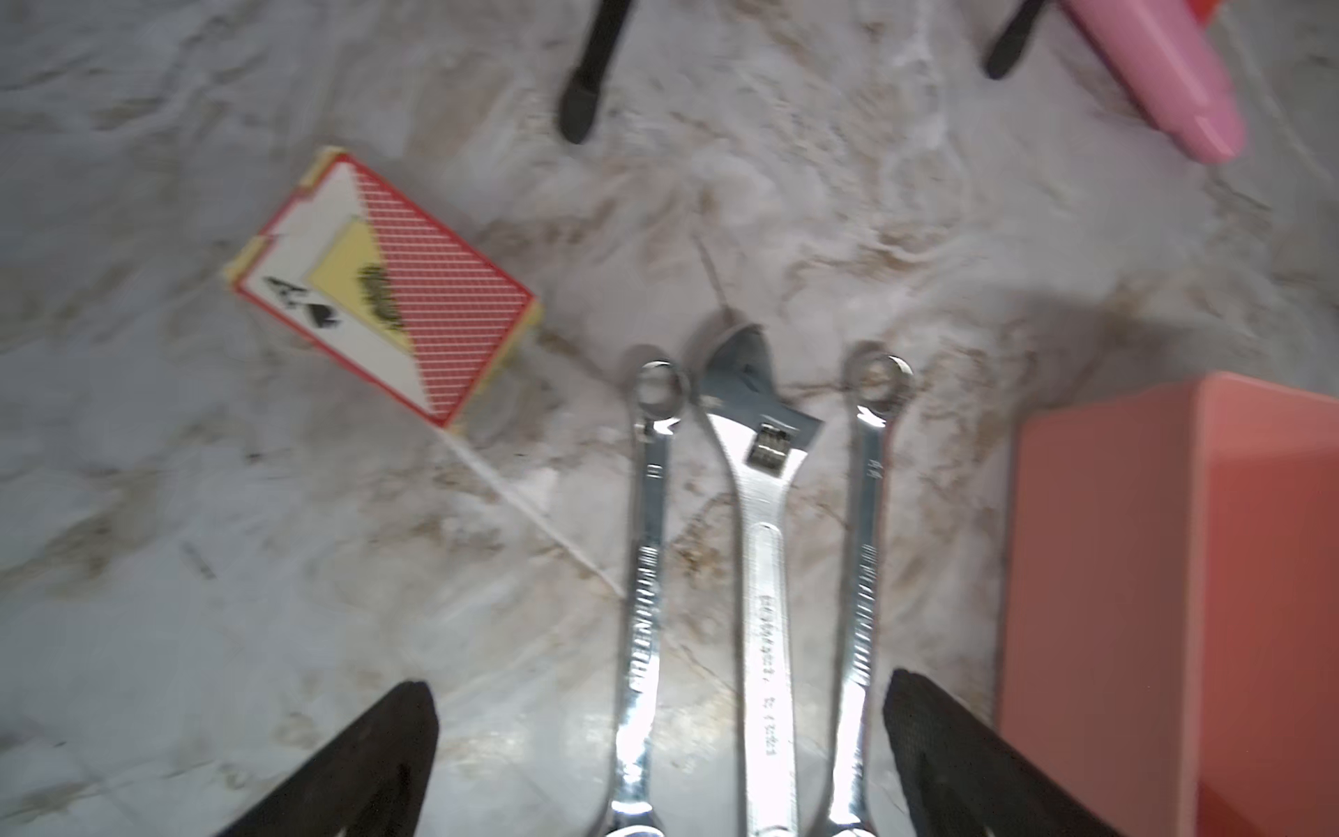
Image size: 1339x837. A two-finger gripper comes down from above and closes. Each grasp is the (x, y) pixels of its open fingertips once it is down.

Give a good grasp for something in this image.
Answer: [[333, 390], [464, 217]]

